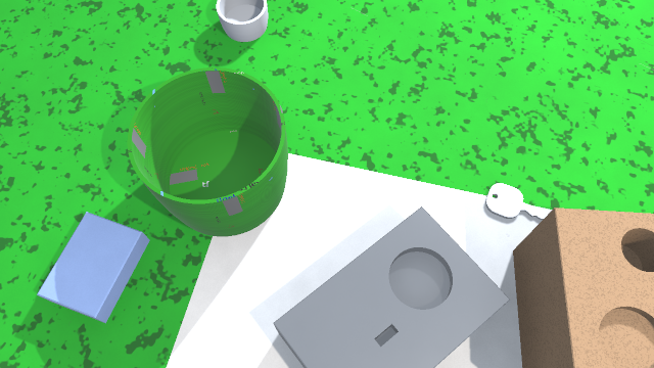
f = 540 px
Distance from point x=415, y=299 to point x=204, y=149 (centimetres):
18.5 centimetres
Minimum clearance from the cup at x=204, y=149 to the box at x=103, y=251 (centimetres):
2.2 centimetres
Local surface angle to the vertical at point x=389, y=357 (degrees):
90°
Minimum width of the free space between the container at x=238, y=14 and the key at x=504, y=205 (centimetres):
21.9 centimetres
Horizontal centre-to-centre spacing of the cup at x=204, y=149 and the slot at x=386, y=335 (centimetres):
15.6 centimetres
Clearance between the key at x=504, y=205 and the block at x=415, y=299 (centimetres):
4.9 centimetres
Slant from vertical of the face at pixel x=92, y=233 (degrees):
90°
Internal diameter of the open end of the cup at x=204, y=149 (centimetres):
9.0 centimetres
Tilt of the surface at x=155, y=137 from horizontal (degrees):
87°
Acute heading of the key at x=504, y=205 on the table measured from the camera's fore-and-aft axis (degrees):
65°
